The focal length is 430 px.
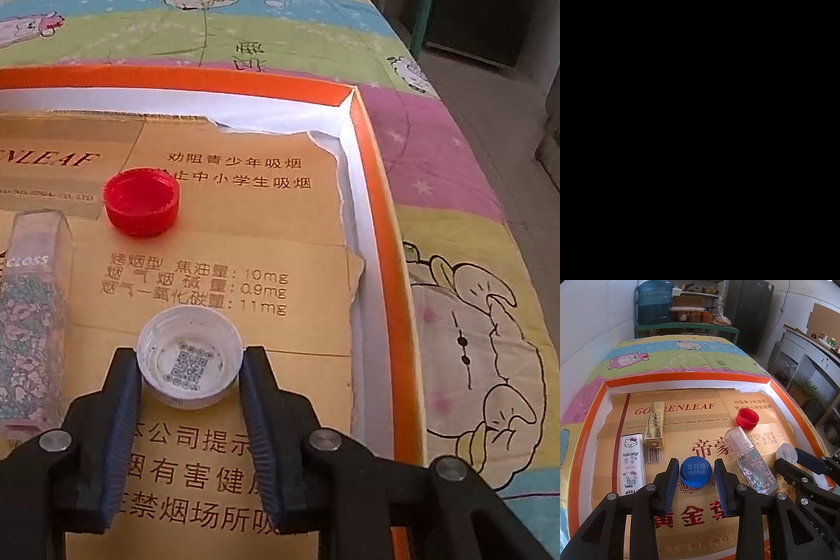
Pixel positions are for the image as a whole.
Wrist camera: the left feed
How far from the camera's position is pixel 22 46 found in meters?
0.276

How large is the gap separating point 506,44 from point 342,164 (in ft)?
7.268

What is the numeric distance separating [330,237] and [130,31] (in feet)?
0.898

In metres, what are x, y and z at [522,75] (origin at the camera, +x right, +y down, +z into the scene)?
(1.391, -1.042, 1.846)

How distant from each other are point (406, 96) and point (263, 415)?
0.870 feet

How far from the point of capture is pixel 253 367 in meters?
0.111

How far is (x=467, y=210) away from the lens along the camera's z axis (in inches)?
8.19

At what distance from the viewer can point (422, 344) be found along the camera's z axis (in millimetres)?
155

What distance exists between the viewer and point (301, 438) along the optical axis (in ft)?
0.283

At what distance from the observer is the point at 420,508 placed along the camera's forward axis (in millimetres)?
72

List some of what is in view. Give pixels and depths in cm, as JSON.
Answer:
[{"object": "white bottle cap", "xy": [190, 355], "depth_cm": 12.2}]

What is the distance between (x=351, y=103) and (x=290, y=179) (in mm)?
56

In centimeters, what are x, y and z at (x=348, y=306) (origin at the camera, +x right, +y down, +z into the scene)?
(2.5, 1.0, 15.4)

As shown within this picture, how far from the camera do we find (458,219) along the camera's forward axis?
0.202 metres

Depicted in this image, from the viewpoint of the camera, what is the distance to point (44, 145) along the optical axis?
189 mm

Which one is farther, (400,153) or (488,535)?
(400,153)

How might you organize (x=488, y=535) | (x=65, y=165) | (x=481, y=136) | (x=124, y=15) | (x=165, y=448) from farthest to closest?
(x=481, y=136)
(x=124, y=15)
(x=65, y=165)
(x=165, y=448)
(x=488, y=535)
